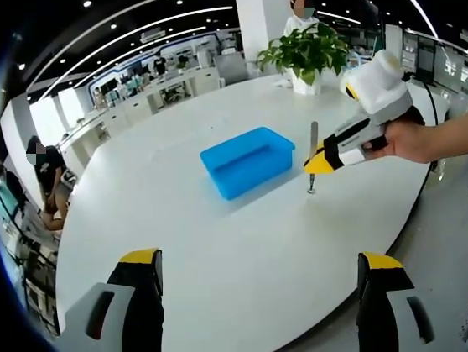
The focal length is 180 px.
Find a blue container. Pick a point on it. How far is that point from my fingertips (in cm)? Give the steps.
Where the fingertips would meet: at (265, 248), depth ~ 11.6 cm
Blue container: at (257, 154), depth ~ 41.9 cm
Ahead = object depth - fingertip depth = 41.9 - 11.6 = 30.3 cm
Right of the fingertips ~ -0.9 cm
Down from the fingertips ~ -8.3 cm
Distance = sqrt(ahead**2 + right**2 + down**2) = sqrt(30.3**2 + (-0.9)**2 + (-8.3)**2) = 31.4 cm
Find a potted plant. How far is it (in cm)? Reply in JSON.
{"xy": [306, 51], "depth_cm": 54.0}
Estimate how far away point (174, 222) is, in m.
0.295
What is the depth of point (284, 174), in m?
0.358
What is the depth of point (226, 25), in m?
4.170
